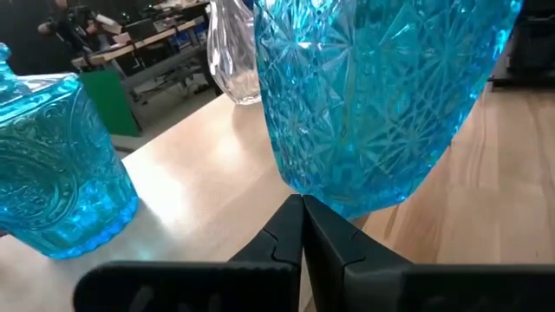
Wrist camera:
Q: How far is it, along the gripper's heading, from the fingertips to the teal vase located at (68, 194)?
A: ~17 millimeters.
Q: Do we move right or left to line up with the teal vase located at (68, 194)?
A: Left.
